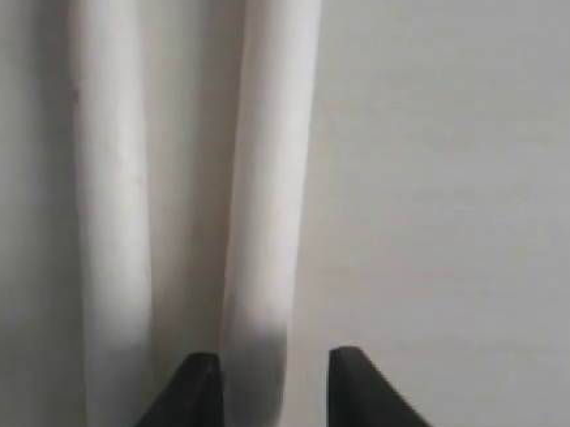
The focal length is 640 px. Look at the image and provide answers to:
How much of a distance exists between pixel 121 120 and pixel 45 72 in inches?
0.72

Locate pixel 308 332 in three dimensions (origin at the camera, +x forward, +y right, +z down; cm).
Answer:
(13.8, 0.5, 2.6)

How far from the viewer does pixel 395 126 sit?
0.434 feet

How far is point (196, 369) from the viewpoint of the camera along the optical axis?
10.6 centimetres

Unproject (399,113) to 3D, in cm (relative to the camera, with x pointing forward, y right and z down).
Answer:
(13.2, 2.3, -2.0)

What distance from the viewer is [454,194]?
5.29 inches

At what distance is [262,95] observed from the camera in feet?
0.41

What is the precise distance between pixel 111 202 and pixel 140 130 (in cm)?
1.6

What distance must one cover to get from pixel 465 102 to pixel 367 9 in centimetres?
2.7

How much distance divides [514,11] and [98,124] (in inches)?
3.38

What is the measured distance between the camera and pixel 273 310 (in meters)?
0.13

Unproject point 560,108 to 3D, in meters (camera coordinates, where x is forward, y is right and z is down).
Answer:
(0.132, 0.055, -0.021)

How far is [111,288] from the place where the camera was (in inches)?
5.14

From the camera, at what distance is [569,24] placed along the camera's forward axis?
0.13 m

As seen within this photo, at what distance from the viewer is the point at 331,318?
138 millimetres

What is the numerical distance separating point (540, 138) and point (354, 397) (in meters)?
0.07

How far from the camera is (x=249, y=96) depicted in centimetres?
12.5

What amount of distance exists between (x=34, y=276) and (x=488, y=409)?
0.10m
